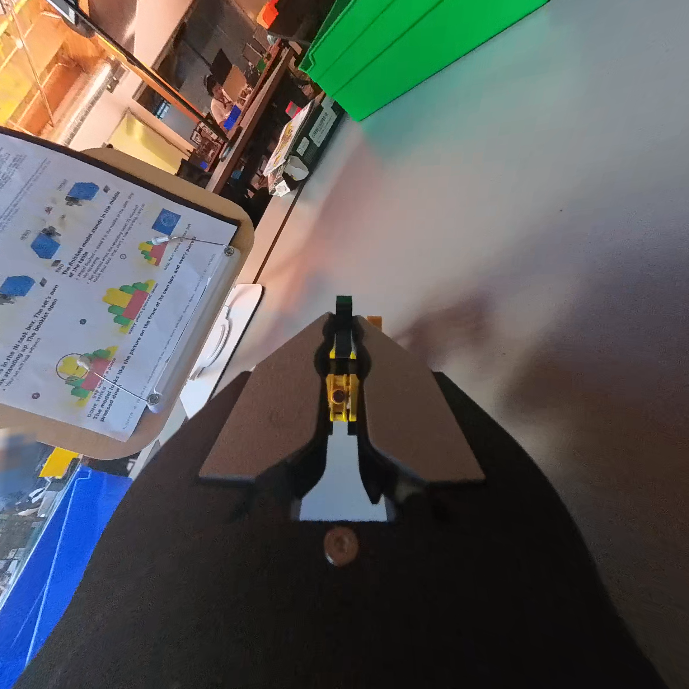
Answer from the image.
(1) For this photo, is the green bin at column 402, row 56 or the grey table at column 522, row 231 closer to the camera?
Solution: The grey table.
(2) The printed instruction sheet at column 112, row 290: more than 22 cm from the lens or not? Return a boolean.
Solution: True
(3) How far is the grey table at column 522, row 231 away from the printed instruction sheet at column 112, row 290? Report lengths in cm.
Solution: 40.7 cm.
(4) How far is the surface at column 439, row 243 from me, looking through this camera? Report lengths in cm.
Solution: 20.8 cm.
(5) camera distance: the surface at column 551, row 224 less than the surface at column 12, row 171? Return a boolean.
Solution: True
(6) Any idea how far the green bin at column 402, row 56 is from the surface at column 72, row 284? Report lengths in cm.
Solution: 44.7 cm.
